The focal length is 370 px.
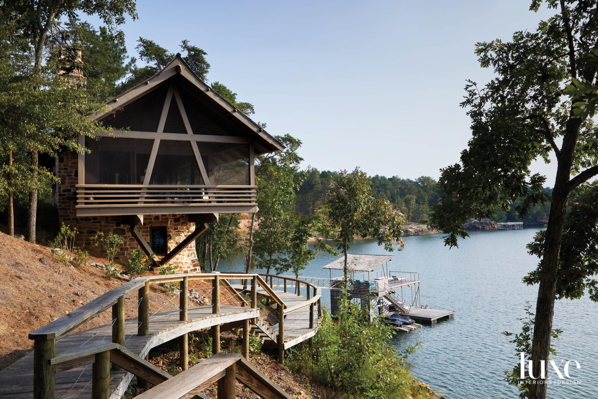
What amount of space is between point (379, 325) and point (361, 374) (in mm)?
1347

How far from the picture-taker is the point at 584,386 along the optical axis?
1619cm

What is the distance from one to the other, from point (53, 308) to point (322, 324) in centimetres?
690

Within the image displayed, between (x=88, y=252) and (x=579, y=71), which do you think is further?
(x=88, y=252)

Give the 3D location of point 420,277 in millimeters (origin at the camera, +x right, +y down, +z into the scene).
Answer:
(12883, 8292, 39031)

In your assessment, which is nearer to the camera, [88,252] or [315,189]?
[88,252]

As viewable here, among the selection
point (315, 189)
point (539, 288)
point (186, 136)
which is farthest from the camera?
point (315, 189)

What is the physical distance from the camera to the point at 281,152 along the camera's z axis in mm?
23688

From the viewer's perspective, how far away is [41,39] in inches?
483

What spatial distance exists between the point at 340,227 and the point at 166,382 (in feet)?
67.3

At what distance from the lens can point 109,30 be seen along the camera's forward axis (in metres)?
14.0

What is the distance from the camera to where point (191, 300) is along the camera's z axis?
11188 millimetres

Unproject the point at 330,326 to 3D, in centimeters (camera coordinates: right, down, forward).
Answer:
(93, 374, 1083)

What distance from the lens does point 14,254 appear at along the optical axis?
28.2 feet

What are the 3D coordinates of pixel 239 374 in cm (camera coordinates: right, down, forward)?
(-31, 91, 192)

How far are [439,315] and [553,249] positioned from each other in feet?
62.0

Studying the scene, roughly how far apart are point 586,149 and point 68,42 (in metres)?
17.8

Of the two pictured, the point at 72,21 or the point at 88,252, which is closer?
the point at 88,252

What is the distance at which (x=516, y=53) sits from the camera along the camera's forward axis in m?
10.3

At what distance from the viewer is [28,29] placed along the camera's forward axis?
42.0ft

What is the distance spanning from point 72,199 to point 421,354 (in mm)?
18495

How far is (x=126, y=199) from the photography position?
11.6 m

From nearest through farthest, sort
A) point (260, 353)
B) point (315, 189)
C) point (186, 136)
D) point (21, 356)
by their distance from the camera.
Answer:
point (21, 356)
point (260, 353)
point (186, 136)
point (315, 189)
